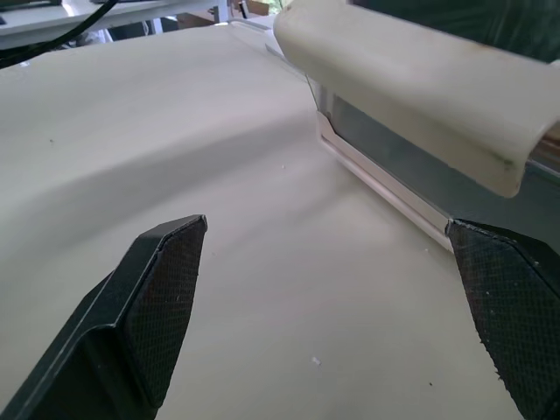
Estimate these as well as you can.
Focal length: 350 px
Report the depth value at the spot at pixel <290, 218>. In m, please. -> 0.267 meters.
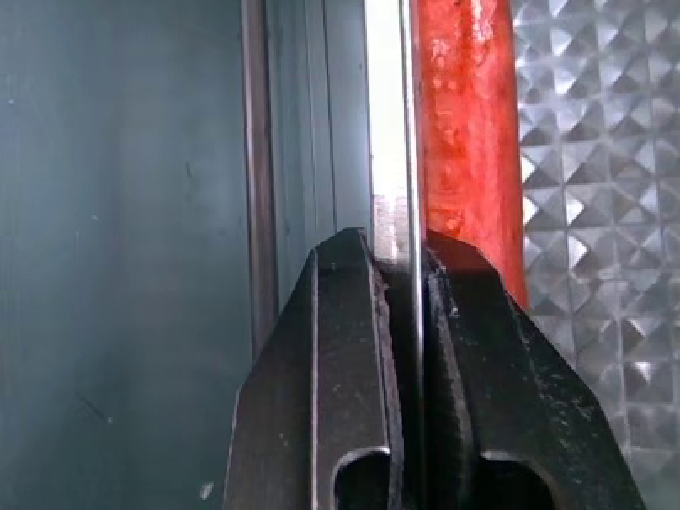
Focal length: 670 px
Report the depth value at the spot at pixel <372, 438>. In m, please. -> 0.060 meters.
